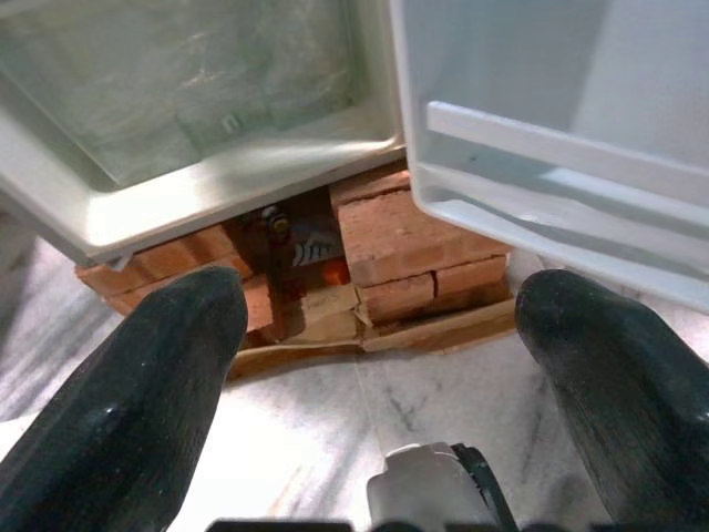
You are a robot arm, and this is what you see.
Is the bricks at (410,237) set back farther from the camera than pixel (311,297)?
A: Yes
B: No
-> B
Tell me how far into the scene pixel (365,308) sits, measured from the camera.
A: 128.2cm
B: 64.3cm
C: 255.7cm
D: 509.9cm
-> B
Depth estimate for pixel (2,90), please.
A: 45.2cm
B: 7.9cm
C: 14.1cm
D: 25.2cm
-> A
What margin of depth does pixel (339,478) have over pixel (281,17)?
A: 13.4cm
B: 24.8cm
-> A
How far is pixel (365,308) away from the bricks at (410,237)?
A: 14.7cm
B: 20.7cm
-> A
